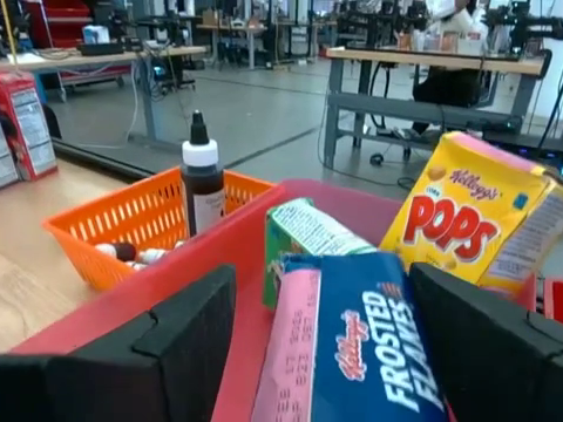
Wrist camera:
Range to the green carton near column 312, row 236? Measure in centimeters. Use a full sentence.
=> The estimated depth of the green carton near column 312, row 236 from the camera is 21.1 centimeters.
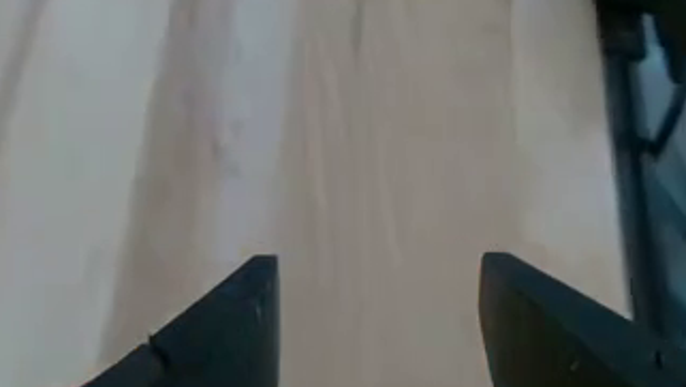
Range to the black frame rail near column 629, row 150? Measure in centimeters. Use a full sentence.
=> The estimated depth of the black frame rail near column 629, row 150 from the camera is 29.6 centimeters.
